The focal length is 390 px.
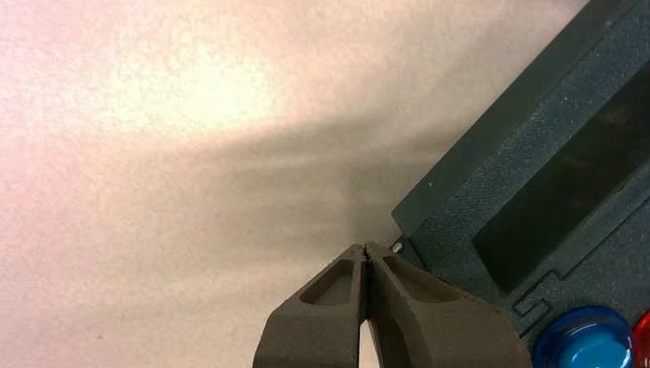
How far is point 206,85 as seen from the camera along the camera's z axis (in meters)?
0.166

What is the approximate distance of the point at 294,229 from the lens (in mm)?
190

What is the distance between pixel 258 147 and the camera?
0.579ft

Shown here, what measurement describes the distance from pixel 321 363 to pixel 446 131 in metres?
0.142

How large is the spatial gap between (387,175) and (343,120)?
0.035 m

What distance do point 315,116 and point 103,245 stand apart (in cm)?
11.6

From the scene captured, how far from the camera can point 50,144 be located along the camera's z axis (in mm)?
167

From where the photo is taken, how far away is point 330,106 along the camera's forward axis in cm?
17.5

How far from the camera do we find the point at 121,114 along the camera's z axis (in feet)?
0.546

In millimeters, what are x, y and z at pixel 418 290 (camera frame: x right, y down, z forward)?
(24, 28, 98)

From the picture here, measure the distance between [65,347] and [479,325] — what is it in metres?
0.210

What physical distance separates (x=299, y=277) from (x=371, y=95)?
0.320 ft

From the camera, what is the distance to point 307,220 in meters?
0.189

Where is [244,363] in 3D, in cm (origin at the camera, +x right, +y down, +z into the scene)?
(-4.4, 9.9, 21.0)

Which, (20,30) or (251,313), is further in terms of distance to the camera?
(251,313)

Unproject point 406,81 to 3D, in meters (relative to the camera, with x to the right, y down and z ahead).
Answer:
(0.037, -0.047, 0.175)

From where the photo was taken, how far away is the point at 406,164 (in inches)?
7.34

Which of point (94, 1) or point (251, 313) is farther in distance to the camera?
point (251, 313)

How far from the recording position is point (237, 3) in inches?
6.24

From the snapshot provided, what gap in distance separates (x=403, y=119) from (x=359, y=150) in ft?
0.082
